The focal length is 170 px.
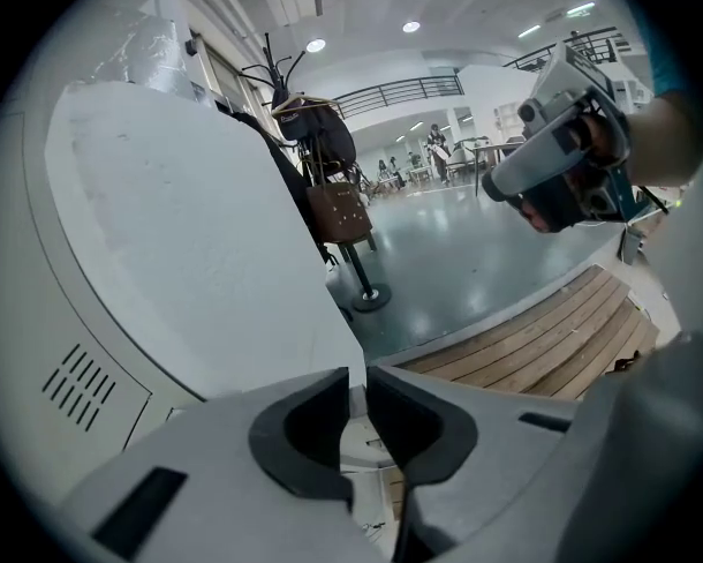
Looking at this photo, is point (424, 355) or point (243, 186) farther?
point (424, 355)

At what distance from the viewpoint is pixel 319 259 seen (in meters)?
0.609

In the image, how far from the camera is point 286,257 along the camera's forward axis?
0.362 metres

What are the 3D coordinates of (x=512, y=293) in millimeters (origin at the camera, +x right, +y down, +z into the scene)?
(916, 70, 774)

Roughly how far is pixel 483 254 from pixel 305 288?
136.8 cm

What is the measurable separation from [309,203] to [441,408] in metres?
0.847

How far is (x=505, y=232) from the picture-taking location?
49.11 inches

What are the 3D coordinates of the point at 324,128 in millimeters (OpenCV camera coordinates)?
(-135, -744, 677)

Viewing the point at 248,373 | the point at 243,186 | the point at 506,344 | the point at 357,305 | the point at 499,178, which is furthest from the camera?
the point at 357,305

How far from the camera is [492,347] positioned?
0.670 metres

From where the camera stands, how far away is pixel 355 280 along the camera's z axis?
1.490 meters

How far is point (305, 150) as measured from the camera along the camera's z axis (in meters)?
0.737

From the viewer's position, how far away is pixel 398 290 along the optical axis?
1191 mm

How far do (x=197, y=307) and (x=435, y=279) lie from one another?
124.0 centimetres

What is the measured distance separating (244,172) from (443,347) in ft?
3.344

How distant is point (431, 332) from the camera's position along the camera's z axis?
821 millimetres

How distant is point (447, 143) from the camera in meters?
3.199

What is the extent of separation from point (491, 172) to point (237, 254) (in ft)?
0.941

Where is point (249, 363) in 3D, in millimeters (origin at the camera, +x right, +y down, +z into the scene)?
(-121, 98, 178)

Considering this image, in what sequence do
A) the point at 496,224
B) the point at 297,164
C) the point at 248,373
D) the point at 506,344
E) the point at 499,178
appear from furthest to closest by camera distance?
the point at 496,224
the point at 297,164
the point at 506,344
the point at 248,373
the point at 499,178

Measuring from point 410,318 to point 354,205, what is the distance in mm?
690

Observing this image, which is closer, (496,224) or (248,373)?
(248,373)

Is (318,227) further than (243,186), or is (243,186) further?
(318,227)
